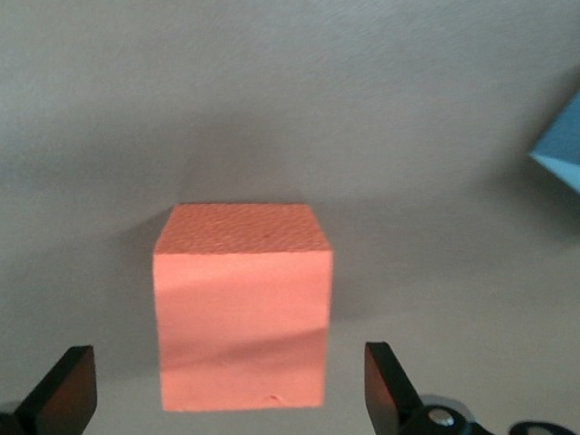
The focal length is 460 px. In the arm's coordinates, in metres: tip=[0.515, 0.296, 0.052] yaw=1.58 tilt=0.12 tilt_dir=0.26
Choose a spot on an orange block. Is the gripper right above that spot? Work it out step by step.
Orange block: pixel (243, 307)
Going straight down, the gripper lands at: (230, 351)
Offset right in the picture ≈ 0.005 m
Offset up in the picture ≈ 0.019 m
Picture right, in the arm's axes = (cos(yaw), sin(yaw)) = (cos(1.58), sin(1.58)) = (-0.009, 1.000)
Picture up, in the arm's axes = (-sin(yaw), cos(yaw)) = (-1.000, -0.009)
Move = offset right · picture right + offset up · picture up = 0.005 · (-0.009, 1.000) + 0.019 · (-1.000, -0.009) = (-0.019, 0.005) m
Target = tip + move = (0.515, 0.296) + (-0.019, 0.005) = (0.496, 0.301) m
Distance to move = √((-0.019)² + 0.005²) = 0.01965 m
Lined up (within 0.02 m)? 0.01965 < 0.02, so yes
